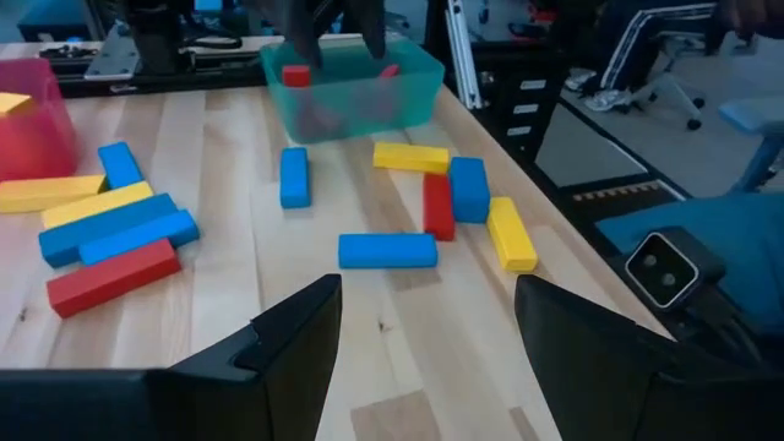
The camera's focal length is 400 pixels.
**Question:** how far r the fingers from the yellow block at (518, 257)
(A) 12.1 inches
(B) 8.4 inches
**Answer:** B

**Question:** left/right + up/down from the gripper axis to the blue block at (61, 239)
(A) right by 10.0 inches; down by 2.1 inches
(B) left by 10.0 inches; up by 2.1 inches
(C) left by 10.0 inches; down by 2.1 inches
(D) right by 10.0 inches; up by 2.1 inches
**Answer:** C

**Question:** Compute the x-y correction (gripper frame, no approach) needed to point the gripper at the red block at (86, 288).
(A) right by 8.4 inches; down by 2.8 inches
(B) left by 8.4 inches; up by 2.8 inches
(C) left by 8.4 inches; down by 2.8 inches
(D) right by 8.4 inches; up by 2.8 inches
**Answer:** C

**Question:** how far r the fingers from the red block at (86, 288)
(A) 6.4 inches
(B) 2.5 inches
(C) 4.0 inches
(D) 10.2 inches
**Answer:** D

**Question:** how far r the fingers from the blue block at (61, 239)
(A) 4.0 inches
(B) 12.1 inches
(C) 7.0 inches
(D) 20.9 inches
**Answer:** B

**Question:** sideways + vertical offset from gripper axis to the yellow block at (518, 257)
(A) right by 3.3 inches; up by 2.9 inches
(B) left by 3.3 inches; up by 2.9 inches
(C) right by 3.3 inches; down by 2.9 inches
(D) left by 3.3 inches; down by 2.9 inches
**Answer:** C

